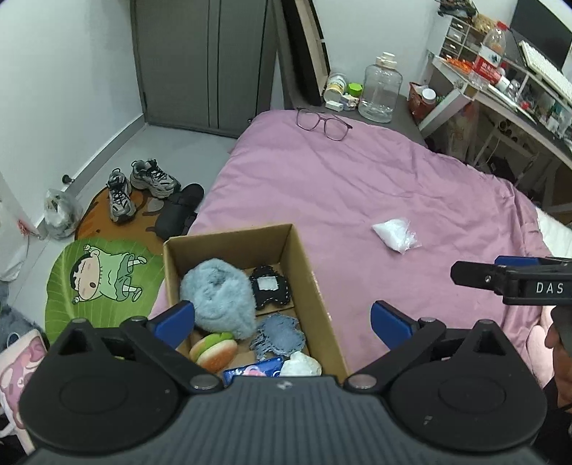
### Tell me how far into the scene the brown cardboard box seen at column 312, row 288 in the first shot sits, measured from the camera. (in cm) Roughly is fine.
29 centimeters.

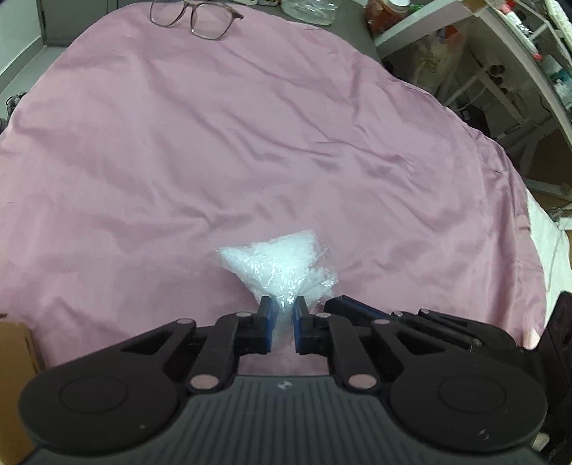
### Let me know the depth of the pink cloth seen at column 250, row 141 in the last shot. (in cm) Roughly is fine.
23 centimeters.

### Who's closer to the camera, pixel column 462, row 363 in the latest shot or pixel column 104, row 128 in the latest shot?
Pixel column 462, row 363 in the latest shot.

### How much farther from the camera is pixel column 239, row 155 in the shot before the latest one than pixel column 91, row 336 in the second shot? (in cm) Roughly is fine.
40 centimeters.

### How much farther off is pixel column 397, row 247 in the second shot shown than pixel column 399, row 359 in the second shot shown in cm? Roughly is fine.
18 centimeters.

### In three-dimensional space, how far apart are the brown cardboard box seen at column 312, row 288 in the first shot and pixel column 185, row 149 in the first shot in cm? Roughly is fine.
124 centimeters.

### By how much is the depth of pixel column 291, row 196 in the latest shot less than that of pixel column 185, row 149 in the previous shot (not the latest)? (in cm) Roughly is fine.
106 centimeters.

